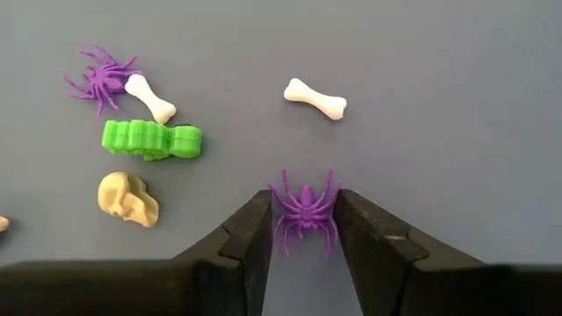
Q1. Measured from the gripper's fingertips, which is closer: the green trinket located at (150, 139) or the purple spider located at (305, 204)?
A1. purple spider

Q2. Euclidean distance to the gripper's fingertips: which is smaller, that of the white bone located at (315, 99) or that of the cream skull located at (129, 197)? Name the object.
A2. white bone

